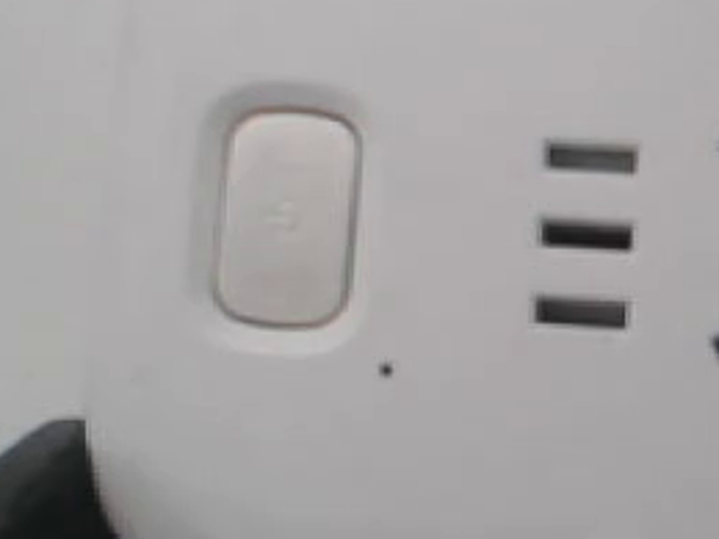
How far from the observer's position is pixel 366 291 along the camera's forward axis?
11.2 cm

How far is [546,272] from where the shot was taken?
10.9cm

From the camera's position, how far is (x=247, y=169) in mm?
115

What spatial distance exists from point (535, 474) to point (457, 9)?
0.039m

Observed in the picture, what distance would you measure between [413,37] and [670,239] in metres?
0.027

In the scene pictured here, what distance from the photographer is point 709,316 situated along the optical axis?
0.107m

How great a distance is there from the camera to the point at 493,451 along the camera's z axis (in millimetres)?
109

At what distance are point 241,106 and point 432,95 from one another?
0.016m

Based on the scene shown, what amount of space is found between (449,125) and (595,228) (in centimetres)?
1.5

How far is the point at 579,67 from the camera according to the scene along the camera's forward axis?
0.110m

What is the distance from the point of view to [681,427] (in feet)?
0.350

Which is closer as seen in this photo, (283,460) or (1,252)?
(283,460)

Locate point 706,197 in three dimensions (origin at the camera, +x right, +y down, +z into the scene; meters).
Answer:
(0.028, -0.006, 0.108)

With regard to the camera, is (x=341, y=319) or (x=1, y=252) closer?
(x=341, y=319)

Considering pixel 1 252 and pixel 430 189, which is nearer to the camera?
pixel 430 189

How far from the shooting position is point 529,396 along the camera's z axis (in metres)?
0.109

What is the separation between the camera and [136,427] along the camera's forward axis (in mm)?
114

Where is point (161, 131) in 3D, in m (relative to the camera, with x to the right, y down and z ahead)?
(-0.017, -0.012, 0.117)

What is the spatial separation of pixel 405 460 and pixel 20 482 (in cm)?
2.9

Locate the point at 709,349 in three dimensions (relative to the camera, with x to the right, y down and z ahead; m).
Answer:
(0.028, 0.006, 0.107)
